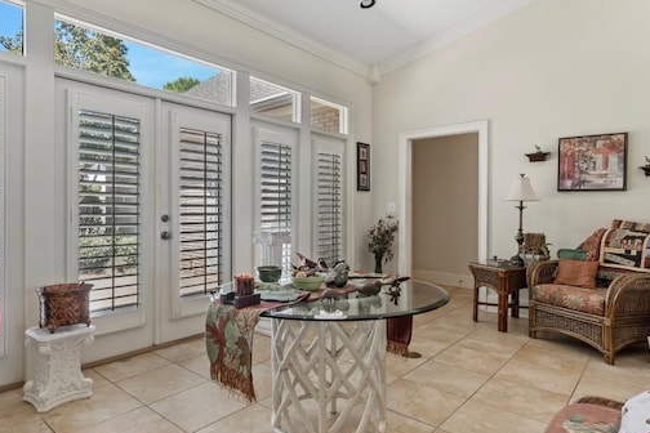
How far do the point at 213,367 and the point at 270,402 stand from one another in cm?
74

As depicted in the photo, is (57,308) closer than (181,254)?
Yes

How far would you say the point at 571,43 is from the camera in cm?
430

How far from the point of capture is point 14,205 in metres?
2.45

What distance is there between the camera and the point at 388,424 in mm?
2263

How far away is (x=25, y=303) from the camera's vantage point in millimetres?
2514

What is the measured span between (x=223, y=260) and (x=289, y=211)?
1.01 m

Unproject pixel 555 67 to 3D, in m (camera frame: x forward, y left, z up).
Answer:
(4.39, -2.31, 1.51)

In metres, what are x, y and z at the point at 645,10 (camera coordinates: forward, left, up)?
(3.97, -2.87, 1.85)

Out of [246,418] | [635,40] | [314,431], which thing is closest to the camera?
[314,431]

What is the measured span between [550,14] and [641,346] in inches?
128

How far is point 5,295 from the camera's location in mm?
2435

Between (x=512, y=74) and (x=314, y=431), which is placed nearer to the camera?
(x=314, y=431)

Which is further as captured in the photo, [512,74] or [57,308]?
[512,74]

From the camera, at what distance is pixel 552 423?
145 cm

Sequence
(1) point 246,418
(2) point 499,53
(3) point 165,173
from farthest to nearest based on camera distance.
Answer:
(2) point 499,53
(3) point 165,173
(1) point 246,418

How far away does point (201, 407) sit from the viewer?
237 centimetres

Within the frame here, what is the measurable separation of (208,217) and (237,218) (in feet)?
1.00

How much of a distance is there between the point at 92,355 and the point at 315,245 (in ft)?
8.40

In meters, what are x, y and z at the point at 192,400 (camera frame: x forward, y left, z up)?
(2.46, 0.80, -1.11)

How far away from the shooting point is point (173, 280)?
3.35 meters

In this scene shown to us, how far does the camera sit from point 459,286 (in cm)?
625

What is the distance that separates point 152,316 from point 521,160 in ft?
13.1
